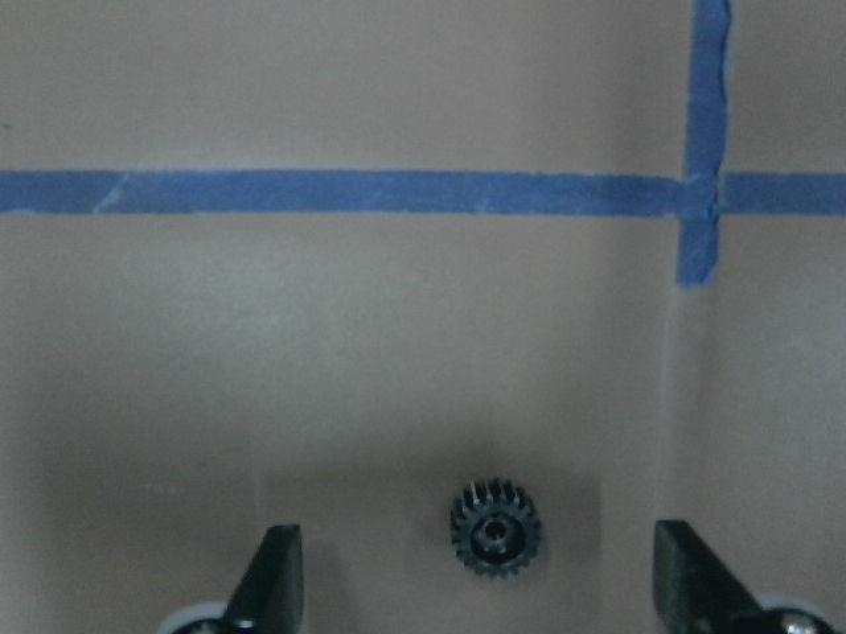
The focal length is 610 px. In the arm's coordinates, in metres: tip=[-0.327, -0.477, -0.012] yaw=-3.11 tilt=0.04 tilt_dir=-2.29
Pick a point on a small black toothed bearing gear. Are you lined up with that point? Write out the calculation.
Small black toothed bearing gear: at (495, 522)
Going straight down, the gripper lands at: (474, 539)
Offset right in the picture ≈ 0.004 m
Offset up in the picture ≈ 0.009 m
Picture right, in the arm's axes = (cos(yaw), sin(yaw)) = (cos(-3.11), sin(-3.11)) = (-1.000, -0.032)
Picture up, in the arm's axes = (-sin(yaw), cos(yaw)) = (0.032, -1.000)
Move = offset right * picture right + offset up * picture up = 0.004 * (-1.000, -0.032) + 0.009 * (0.032, -1.000) = (-0.004, -0.009) m
Goal = tip + move = (-0.327, -0.477) + (-0.004, -0.009) = (-0.331, -0.486) m
Distance to move = sqrt((-0.004)^2 + (-0.009)^2) = 0.010 m
Lined up (within 0.02 m)? 0.010 < 0.02, so yes
